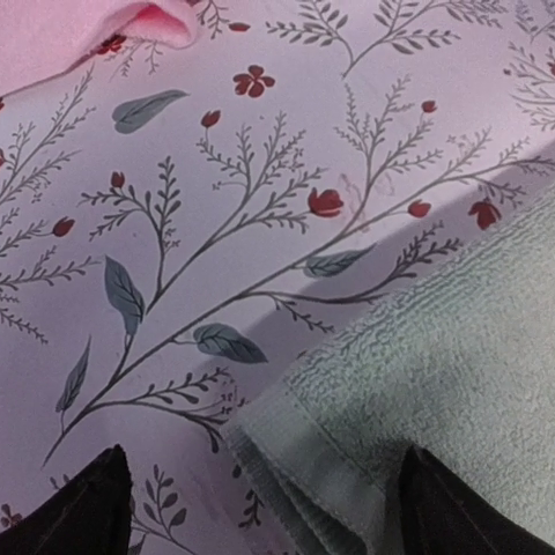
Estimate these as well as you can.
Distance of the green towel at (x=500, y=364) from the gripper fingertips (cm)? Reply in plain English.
7.3 cm, roughly.

